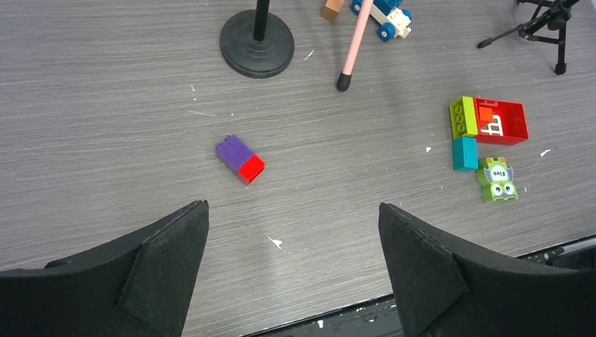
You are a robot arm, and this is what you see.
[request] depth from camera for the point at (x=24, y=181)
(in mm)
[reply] 359
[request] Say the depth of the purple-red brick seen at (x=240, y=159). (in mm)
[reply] 385
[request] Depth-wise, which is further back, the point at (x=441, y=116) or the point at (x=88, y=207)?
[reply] point at (x=441, y=116)
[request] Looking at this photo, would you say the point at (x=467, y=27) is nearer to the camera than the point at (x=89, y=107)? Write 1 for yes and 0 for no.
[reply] 0
